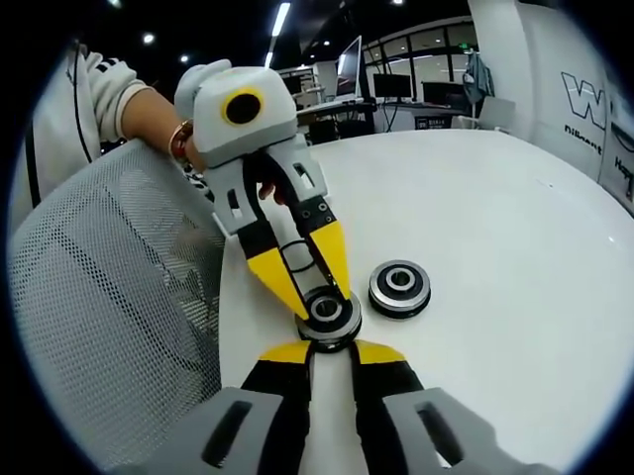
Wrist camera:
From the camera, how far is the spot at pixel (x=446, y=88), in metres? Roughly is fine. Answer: 2.04 metres.
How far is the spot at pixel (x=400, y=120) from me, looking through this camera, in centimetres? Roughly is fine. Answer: 176 centimetres.
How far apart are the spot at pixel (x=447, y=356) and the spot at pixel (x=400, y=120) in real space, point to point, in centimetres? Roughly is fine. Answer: 222 centimetres.
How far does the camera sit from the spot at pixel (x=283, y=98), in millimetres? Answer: 116 millimetres.
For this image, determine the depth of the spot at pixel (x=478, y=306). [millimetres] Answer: 120 millimetres.
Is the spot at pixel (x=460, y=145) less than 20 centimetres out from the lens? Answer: No.
